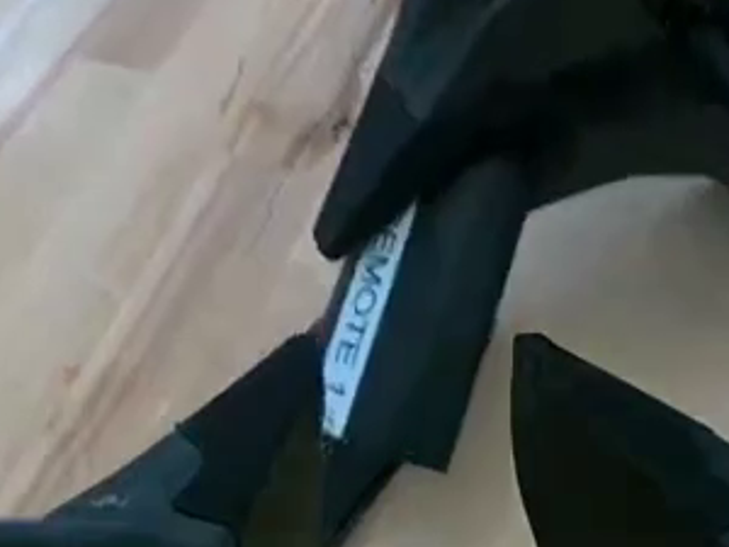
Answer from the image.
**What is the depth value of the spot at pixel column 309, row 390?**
Around 88mm.

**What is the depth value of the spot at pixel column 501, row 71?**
Around 152mm.

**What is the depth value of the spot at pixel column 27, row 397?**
Around 230mm.

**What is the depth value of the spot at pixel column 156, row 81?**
Around 296mm.

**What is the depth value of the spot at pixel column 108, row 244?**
Around 256mm.

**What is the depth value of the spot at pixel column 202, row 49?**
Around 301mm.

